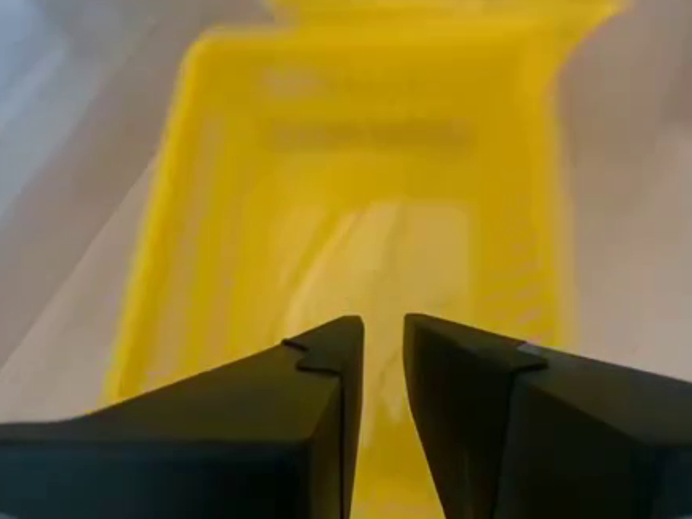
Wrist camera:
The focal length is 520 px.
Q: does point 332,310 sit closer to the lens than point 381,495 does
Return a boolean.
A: false
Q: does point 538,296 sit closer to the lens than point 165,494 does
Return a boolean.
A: false
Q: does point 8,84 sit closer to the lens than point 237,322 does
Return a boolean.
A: false
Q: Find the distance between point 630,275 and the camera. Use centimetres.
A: 20.2 cm
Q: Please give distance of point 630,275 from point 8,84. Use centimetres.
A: 31.9 cm
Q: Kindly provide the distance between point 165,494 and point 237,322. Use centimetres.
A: 16.9 cm
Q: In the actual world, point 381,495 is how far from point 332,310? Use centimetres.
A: 6.9 cm
